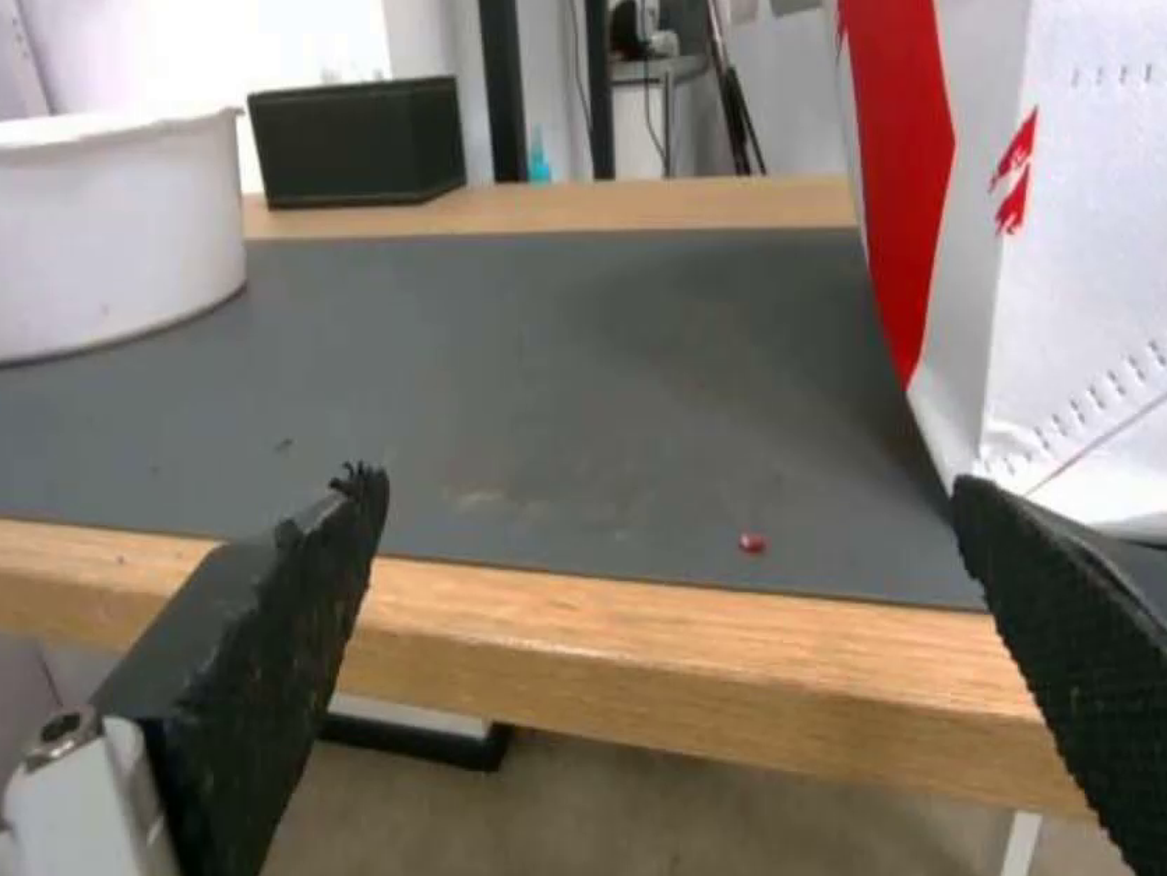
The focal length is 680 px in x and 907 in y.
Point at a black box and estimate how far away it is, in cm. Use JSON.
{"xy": [352, 144], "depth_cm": 75.1}
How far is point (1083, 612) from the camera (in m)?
0.09
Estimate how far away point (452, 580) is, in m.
0.24
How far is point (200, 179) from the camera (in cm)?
43.3
